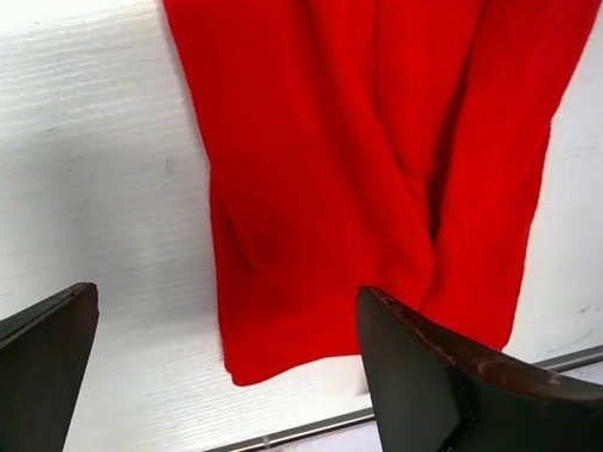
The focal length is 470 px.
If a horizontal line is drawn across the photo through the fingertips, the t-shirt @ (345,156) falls above it.
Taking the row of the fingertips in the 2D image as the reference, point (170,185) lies above it.
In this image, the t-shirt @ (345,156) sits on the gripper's right.
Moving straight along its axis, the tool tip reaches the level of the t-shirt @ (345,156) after 8.0 cm.
